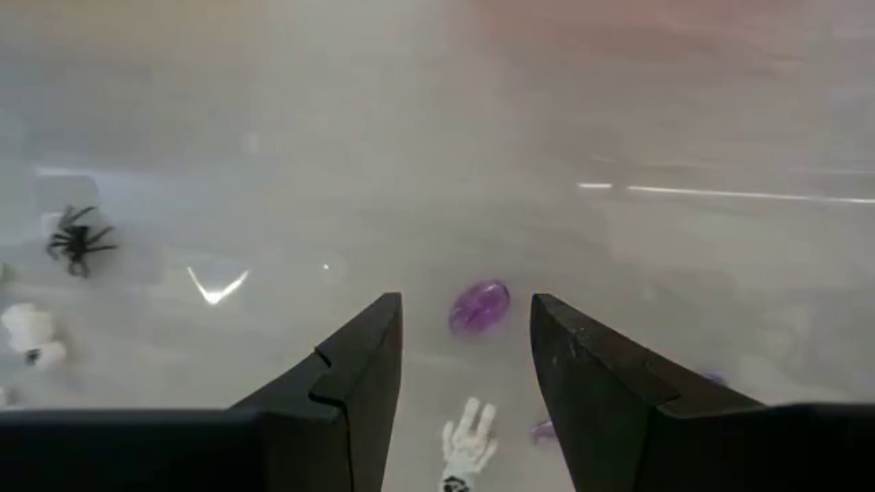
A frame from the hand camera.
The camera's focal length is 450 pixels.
Can you tell me the distance from the gripper's fingers to the black spider at <77, 242>? Report lengths in meters. Leave out the unit.
Answer:
0.199
